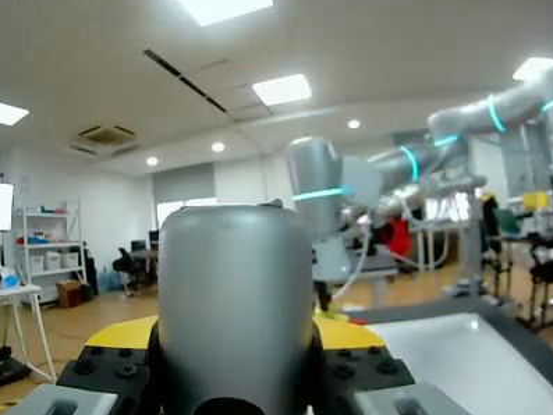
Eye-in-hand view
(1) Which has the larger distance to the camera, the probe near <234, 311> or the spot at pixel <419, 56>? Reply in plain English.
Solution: It would be the spot at pixel <419, 56>.
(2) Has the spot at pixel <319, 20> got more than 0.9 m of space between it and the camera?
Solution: Yes.
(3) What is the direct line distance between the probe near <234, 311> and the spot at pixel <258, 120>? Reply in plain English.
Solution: 4.23 m or so.
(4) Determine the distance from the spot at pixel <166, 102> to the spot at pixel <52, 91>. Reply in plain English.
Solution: Somewhere around 1.39 m.
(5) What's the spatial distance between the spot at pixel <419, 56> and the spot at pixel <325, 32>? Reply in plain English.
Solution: Best guess: 1.21 m.
